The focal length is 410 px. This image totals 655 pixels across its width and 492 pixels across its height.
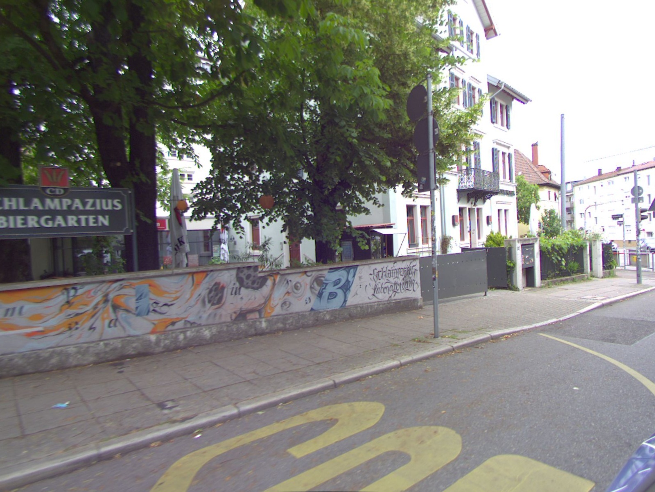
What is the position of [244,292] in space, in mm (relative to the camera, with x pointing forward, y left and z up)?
(6721, 1362, -730)

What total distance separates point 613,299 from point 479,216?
11.9 meters

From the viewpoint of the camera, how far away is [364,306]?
836 centimetres

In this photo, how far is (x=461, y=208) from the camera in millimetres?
21177

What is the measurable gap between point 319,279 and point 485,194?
693 inches

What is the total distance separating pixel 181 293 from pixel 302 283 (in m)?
2.20

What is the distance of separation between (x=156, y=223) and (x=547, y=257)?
42.9 ft

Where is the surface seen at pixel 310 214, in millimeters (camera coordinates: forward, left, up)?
(8966, 363, 675)

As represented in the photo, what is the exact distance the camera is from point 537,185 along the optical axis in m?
48.6

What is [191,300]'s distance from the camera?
618 cm

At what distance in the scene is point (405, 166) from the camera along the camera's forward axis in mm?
8963

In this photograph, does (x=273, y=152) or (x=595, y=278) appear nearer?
(x=273, y=152)

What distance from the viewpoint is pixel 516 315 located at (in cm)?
885

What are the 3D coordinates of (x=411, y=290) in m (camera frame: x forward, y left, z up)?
(9.44, -1.95, -0.99)

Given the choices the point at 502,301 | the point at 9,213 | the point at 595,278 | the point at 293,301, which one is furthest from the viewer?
the point at 595,278

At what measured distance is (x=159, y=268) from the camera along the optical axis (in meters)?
7.26

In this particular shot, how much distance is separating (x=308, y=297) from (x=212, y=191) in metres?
4.20

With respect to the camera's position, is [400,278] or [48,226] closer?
[48,226]

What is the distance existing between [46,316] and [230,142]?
3521mm

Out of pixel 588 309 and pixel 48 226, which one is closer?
pixel 48 226

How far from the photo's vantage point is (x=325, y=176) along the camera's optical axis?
879 centimetres

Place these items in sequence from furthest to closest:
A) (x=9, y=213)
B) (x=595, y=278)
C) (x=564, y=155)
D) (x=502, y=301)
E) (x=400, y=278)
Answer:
(x=564, y=155) → (x=595, y=278) → (x=502, y=301) → (x=400, y=278) → (x=9, y=213)

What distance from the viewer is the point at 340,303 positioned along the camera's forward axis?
317 inches
